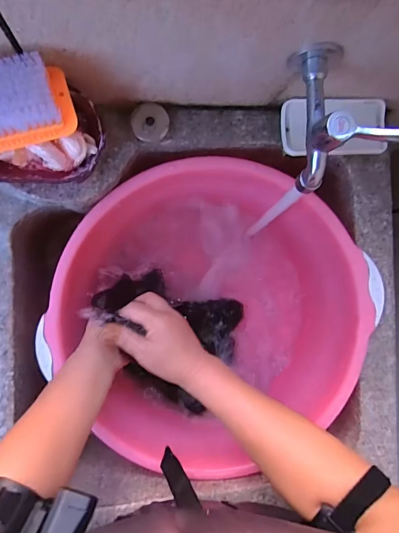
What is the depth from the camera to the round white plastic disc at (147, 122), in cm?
43.5
